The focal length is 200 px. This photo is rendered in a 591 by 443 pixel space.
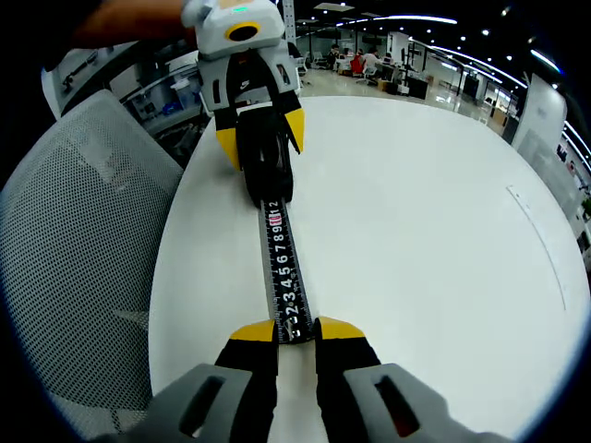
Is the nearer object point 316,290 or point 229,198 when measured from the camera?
point 316,290

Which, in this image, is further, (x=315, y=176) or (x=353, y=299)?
(x=315, y=176)

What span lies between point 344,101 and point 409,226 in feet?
1.383

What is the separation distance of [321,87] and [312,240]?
4.142 m

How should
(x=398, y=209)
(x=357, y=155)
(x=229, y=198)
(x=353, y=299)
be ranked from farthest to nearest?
(x=357, y=155) → (x=229, y=198) → (x=398, y=209) → (x=353, y=299)

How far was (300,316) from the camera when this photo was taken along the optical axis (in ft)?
0.378

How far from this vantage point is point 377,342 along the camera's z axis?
111 mm

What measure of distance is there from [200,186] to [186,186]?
0.026 metres

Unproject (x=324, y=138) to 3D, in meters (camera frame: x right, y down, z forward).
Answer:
(0.040, -0.140, 0.282)

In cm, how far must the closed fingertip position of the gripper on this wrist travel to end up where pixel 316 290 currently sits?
2.3

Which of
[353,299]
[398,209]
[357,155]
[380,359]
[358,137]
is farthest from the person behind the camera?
[358,137]

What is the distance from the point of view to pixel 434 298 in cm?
12.5

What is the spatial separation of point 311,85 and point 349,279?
14.276ft

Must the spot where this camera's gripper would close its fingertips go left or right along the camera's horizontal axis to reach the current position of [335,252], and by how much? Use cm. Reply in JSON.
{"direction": "right", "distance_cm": 2.6}

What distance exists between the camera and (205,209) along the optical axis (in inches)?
7.84

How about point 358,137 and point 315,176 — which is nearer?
point 315,176

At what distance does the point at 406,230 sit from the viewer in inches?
6.62

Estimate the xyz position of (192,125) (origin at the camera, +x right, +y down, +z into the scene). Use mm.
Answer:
(-868, -839, 1256)

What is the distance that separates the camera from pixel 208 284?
14.5 centimetres

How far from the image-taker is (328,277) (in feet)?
0.478

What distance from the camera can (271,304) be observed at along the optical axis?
0.439 ft

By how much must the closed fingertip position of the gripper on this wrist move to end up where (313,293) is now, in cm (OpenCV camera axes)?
(0.7, -1.4, 1.3)

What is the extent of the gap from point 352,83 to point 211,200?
4777mm

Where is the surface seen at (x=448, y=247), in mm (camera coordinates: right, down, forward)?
(148, 20, 152)

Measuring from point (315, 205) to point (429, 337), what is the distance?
0.525ft

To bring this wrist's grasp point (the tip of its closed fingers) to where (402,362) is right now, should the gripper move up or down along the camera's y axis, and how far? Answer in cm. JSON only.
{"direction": "down", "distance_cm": 3.3}

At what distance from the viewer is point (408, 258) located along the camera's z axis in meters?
0.150
